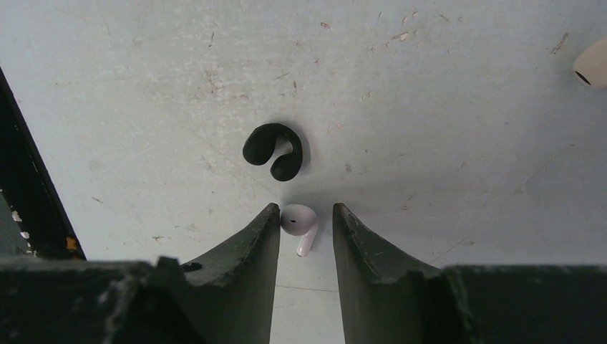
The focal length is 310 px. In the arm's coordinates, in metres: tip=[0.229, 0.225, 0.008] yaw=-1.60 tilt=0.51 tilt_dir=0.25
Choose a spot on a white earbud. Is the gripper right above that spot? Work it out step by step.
White earbud: pixel (298, 216)
Where the gripper would land: (304, 208)
Error right in the image ≈ -0.003 m
Error up in the image ≈ -0.004 m
Image right, in the arm's axes = (cos(yaw), sin(yaw)) = (cos(-1.60), sin(-1.60)) = (-0.029, -1.000)
Image up, in the arm's axes = (-sin(yaw), cos(yaw)) = (1.000, -0.029)
Move = error right × image right + error up × image up = -0.003 × (-0.029, -1.000) + (-0.004) × (1.000, -0.029) = (-0.004, 0.003) m
Goal = tip + move = (0.229, 0.225) + (-0.004, 0.003) = (0.225, 0.228) m
Length of the move = √((-0.004)² + 0.003²) = 0.005 m
Lined up (within 0.02 m)? 0.005 < 0.02, so yes
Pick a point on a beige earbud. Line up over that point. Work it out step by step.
Beige earbud: pixel (590, 62)
Where the gripper would land: (304, 208)
Error right in the image ≈ 0.101 m
Error up in the image ≈ 0.066 m
Image right, in the arm's axes = (cos(yaw), sin(yaw)) = (cos(-1.60), sin(-1.60)) = (-0.029, -1.000)
Image up, in the arm's axes = (-sin(yaw), cos(yaw)) = (1.000, -0.029)
Move = error right × image right + error up × image up = 0.101 × (-0.029, -1.000) + 0.066 × (1.000, -0.029) = (0.063, -0.103) m
Goal = tip + move = (0.229, 0.225) + (0.063, -0.103) = (0.292, 0.122) m
Length of the move = √(0.063² + (-0.103)²) = 0.121 m
Lined up before the move (within 0.02 m)? 0.121 ≥ 0.02, so no
